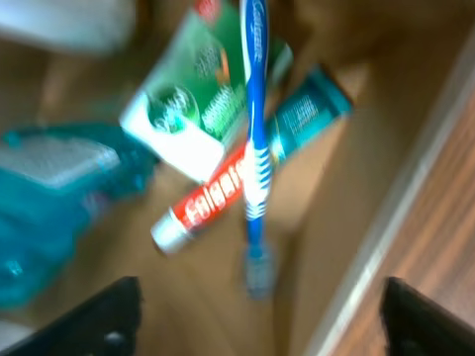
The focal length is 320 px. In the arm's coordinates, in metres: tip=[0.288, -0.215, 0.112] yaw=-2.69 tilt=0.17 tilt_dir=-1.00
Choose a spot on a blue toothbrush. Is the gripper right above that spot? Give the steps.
Blue toothbrush: at (258, 187)
Spot straight below the gripper: (264, 191)
Gap right in the image ≈ -0.003 m
Gap up in the image ≈ 0.004 m
Image right, in the arm's axes = (cos(yaw), sin(yaw)) = (cos(-2.69), sin(-2.69)) = (-0.900, -0.436)
Image up, in the arm's axes = (-sin(yaw), cos(yaw)) = (0.436, -0.900)
Move = gap right × image right + gap up × image up = -0.003 × (-0.900, -0.436) + 0.004 × (0.436, -0.900) = (0.004, -0.002) m
New position = tip + move = (0.288, -0.215) + (0.004, -0.002) = (0.292, -0.217) m
Length of the move = √(0.004² + (-0.002)²) = 0.004 m
Lined up (within 0.02 m)? 0.004 < 0.02, so yes
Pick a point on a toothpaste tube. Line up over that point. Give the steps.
Toothpaste tube: at (318, 103)
Spot straight below the gripper: (264, 191)
Gap right in the image ≈ 0.032 m
Gap up in the image ≈ 0.049 m
Image right, in the arm's axes = (cos(yaw), sin(yaw)) = (cos(-2.69), sin(-2.69)) = (-0.900, -0.436)
Image up, in the arm's axes = (-sin(yaw), cos(yaw)) = (0.436, -0.900)
Move = gap right × image right + gap up × image up = 0.032 × (-0.900, -0.436) + 0.049 × (0.436, -0.900) = (-0.007, -0.058) m
New position = tip + move = (0.288, -0.215) + (-0.007, -0.058) = (0.281, -0.273) m
Length of the move = √((-0.007)² + (-0.058)²) = 0.058 m
Lined up to begin with (within 0.02 m)? 0.058 ≥ 0.02, so no
